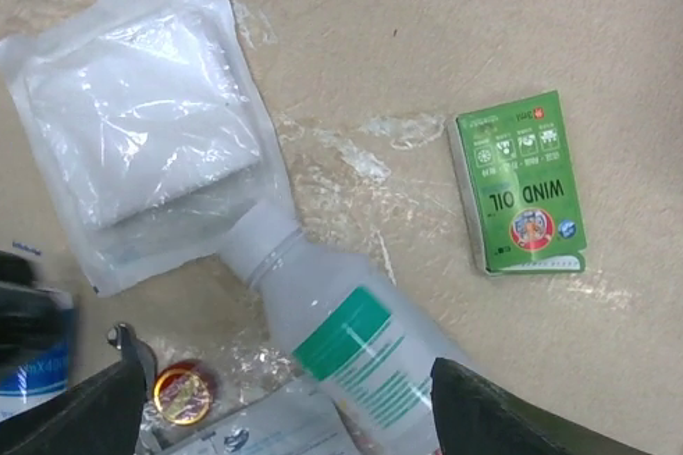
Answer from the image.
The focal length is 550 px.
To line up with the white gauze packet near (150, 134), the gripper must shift left.
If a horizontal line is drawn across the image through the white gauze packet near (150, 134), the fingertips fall below it.
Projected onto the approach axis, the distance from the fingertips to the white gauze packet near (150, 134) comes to 10 cm.
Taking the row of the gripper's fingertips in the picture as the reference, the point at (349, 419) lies below it.
